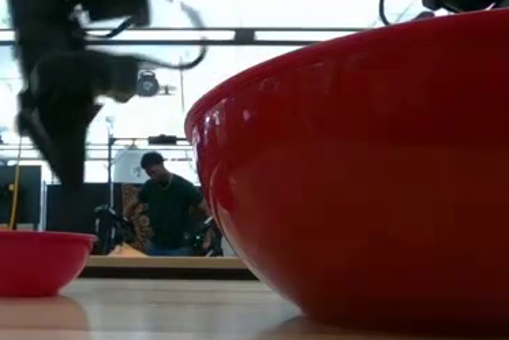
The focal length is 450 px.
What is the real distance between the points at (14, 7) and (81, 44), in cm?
6.5
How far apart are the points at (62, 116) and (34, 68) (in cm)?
6.3
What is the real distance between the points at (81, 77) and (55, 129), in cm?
6.5
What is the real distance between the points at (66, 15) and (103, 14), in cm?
3.5
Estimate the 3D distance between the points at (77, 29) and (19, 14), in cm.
5.0
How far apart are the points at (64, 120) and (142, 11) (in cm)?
13.4
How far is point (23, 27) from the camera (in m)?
0.39
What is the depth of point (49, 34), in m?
0.39
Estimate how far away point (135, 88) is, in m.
0.43
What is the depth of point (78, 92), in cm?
37.6
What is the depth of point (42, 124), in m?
0.38
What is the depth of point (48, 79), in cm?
32.7
